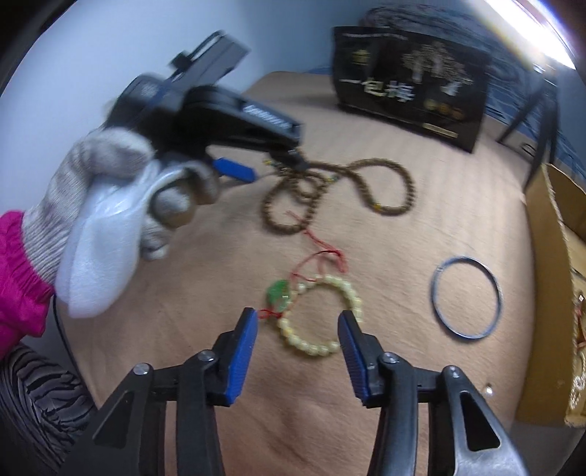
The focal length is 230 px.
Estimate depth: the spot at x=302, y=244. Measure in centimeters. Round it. about 19 cm
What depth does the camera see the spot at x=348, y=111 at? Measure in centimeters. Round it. about 31 cm
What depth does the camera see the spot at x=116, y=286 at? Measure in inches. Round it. about 4 in
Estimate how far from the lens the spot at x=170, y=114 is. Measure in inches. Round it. about 4 in
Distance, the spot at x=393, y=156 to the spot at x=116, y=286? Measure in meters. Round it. about 0.29 m
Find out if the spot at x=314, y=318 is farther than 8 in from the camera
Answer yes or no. no
